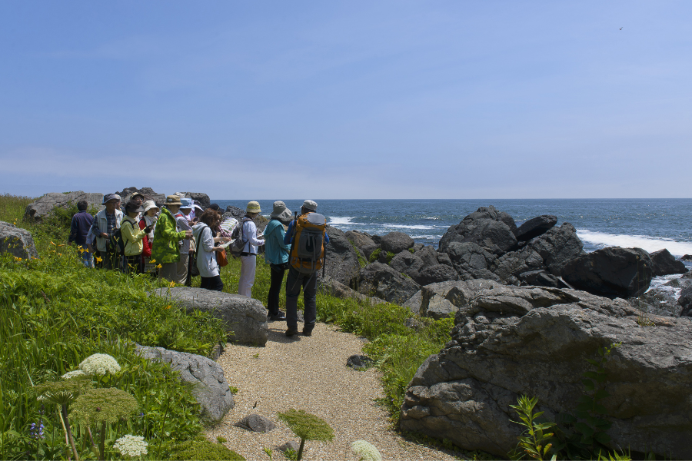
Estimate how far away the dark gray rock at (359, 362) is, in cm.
576.6
